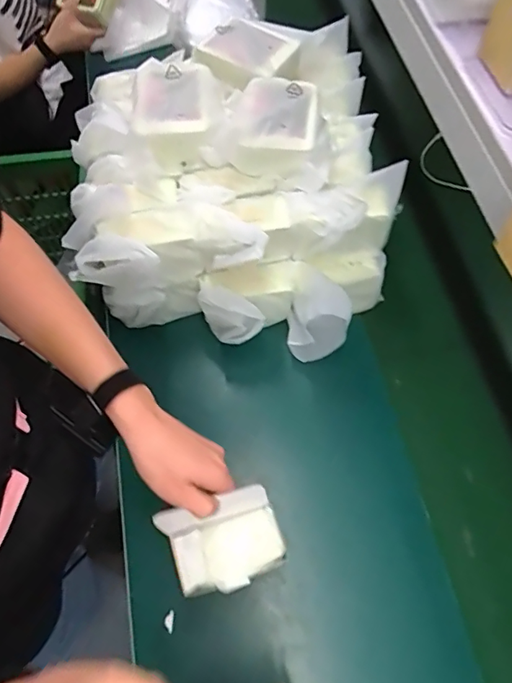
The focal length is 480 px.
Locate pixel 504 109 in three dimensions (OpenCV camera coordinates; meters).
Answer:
(0.217, -0.203, 0.420)

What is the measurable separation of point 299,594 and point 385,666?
135 millimetres

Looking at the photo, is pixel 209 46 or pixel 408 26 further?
pixel 209 46

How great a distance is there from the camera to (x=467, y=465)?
748 millimetres

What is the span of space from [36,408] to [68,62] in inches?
44.29

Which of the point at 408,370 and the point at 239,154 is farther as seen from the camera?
the point at 408,370

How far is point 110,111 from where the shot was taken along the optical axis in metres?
0.721

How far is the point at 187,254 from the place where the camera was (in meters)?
0.686

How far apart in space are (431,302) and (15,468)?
0.688 m

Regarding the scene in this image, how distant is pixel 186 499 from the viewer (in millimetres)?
466

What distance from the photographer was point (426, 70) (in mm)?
498

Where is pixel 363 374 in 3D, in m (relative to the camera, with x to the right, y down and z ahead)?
(0.185, 0.057, 0.825)

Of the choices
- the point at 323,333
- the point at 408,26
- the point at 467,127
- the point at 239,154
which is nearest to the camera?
the point at 467,127

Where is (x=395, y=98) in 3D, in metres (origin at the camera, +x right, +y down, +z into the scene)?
(0.303, -0.527, 1.043)

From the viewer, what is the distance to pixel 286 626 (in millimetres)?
654

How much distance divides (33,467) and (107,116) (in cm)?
52.1

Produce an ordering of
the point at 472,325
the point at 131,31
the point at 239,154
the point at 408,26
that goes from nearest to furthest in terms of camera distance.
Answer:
the point at 408,26
the point at 239,154
the point at 472,325
the point at 131,31

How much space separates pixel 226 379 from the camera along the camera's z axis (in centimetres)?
81.5

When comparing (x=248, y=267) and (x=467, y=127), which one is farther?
(x=248, y=267)

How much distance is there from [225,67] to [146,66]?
4.78 inches

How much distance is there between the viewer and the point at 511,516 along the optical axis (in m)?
0.710

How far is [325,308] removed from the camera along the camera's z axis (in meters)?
0.673

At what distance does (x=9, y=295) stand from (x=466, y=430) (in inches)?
26.67
